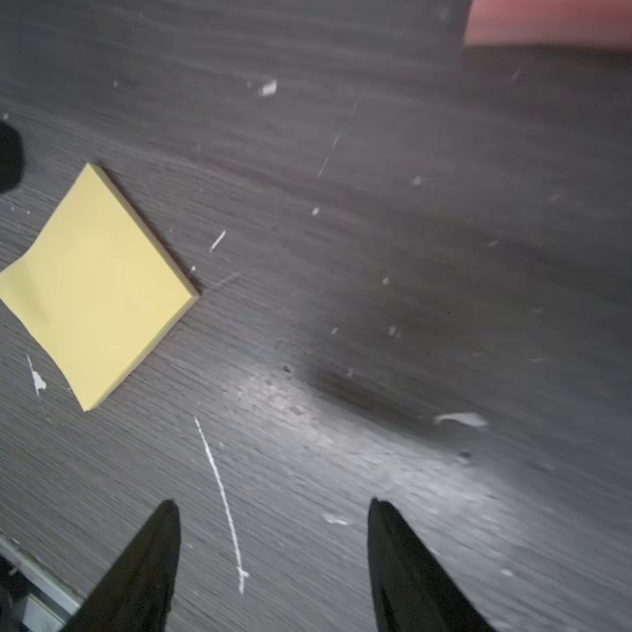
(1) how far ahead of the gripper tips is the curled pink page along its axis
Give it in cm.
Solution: Roughly 5.5 centimeters.
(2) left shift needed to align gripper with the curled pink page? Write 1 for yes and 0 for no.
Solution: 0
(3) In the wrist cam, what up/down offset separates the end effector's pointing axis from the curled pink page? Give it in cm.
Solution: The curled pink page is 11.0 centimeters up.
